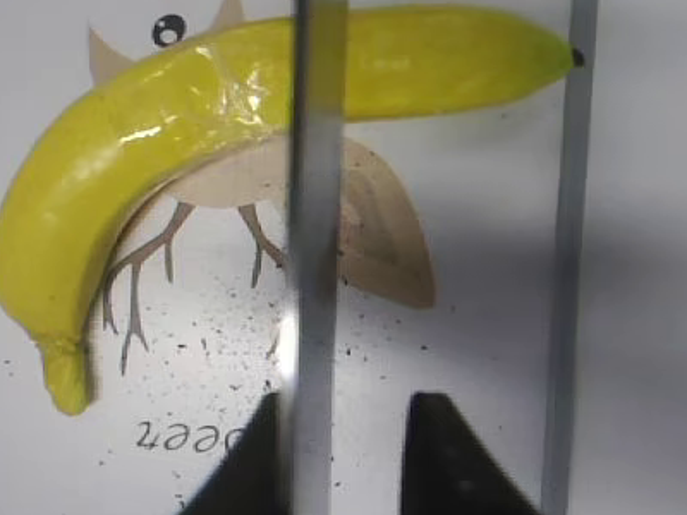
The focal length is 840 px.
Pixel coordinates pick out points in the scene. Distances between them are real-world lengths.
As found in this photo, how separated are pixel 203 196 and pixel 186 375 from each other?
5.7cm

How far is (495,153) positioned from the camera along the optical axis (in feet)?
0.86

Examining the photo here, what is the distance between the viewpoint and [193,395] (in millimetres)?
270

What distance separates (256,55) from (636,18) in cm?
12.0

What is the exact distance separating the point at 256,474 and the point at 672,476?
0.703 feet

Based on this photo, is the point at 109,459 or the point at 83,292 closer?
the point at 83,292

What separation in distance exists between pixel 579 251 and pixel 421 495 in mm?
180

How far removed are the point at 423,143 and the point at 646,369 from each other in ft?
0.33

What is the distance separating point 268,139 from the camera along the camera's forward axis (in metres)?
0.26

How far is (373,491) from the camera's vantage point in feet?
0.88

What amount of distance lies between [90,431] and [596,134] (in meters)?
0.19

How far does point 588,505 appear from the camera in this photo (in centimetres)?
27.2

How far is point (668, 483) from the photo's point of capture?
0.887ft

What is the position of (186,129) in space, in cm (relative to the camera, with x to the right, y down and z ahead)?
(-4.4, -3.6, 23.5)

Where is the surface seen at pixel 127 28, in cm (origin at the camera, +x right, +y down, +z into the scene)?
(-6.8, -7.3, 26.6)

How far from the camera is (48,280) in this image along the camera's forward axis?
0.25 m

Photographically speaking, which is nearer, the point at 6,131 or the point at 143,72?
the point at 143,72

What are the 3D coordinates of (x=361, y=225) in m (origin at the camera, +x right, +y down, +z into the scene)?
(0.006, -0.010, 0.264)

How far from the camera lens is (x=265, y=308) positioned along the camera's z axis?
26.7 cm

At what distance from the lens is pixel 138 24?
266 millimetres

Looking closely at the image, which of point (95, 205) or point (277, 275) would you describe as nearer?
point (95, 205)
